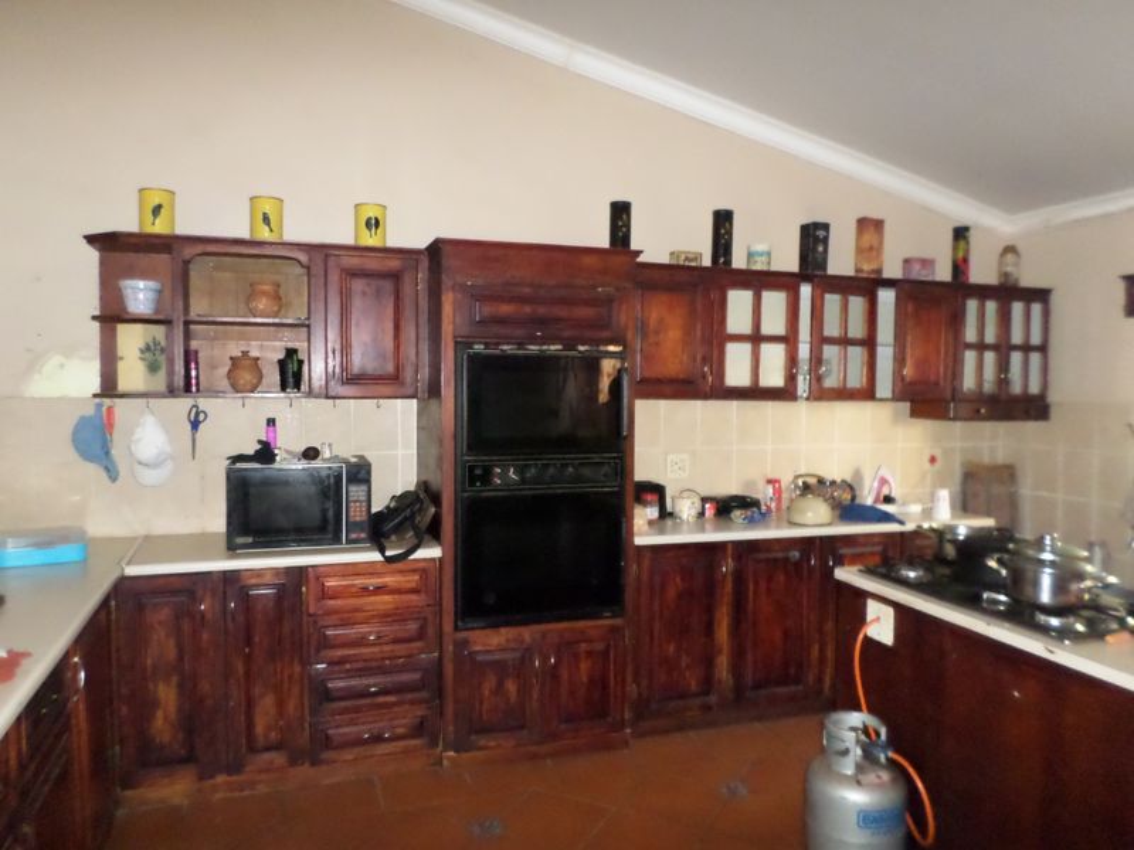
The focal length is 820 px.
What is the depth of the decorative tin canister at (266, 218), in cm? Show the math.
Endpoints: (266, 195), (266, 240)
Actual size ~ 17.8 cm
Size in pixels = 240 - 195 = 45 px
Depth = focal length * actual size / size in pixels = 820 * 17.8 / 45 = 324.4 cm
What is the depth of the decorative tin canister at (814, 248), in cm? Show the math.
Endpoints: (815, 221), (813, 274)
Actual size ~ 26.8 cm
Size in pixels = sqrt((815 - 813)**2 + (274 - 221)**2) = 53 px
Depth = focal length * actual size / size in pixels = 820 * 26.8 / 53 = 414.6 cm
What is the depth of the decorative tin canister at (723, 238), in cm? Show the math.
Endpoints: (723, 208), (721, 267)
Actual size ~ 28.2 cm
Size in pixels = sqrt((723 - 721)**2 + (267 - 208)**2) = 59 px
Depth = focal length * actual size / size in pixels = 820 * 28.2 / 59 = 391.9 cm
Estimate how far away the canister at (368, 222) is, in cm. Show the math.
Endpoints: (370, 203), (370, 246)
Actual size ~ 18.1 cm
Size in pixels = 246 - 203 = 43 px
Depth = focal length * actual size / size in pixels = 820 * 18.1 / 43 = 345.2 cm
